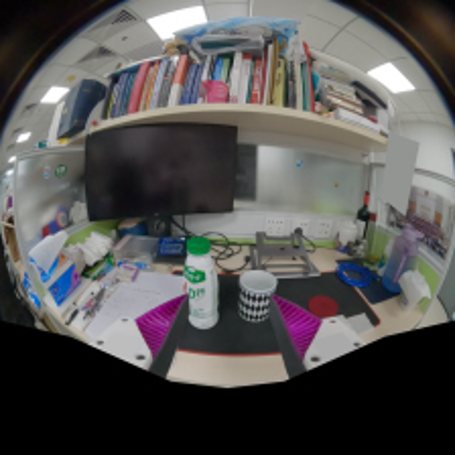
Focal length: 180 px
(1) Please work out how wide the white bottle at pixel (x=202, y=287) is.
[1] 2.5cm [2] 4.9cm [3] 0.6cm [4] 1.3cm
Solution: 2
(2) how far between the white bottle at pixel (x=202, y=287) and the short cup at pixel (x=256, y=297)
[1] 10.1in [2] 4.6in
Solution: 2
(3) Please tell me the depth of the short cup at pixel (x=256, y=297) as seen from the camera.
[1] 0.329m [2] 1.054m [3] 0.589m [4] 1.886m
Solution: 1
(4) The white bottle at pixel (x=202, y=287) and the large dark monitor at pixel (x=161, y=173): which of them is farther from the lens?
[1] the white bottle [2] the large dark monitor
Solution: 2
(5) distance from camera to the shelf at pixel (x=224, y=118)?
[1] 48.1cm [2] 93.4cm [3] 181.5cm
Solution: 1
